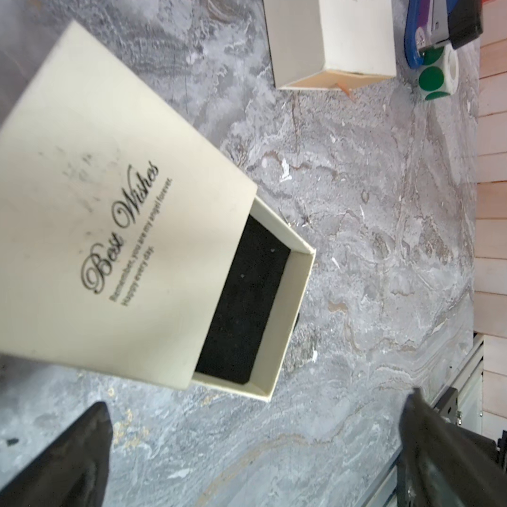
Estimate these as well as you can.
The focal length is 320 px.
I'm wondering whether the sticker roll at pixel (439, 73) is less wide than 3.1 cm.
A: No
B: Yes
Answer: A
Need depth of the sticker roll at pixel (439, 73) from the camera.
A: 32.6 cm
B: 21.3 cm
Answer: A
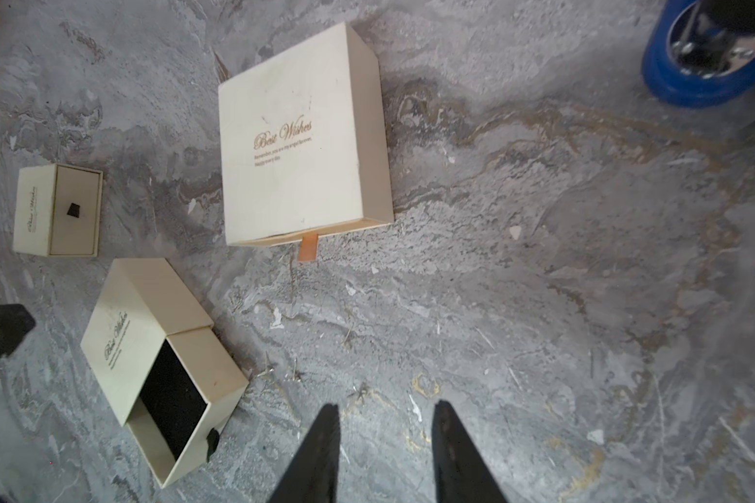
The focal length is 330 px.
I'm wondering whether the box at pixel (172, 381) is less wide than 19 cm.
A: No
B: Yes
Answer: B
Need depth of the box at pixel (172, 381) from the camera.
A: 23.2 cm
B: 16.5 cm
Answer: A
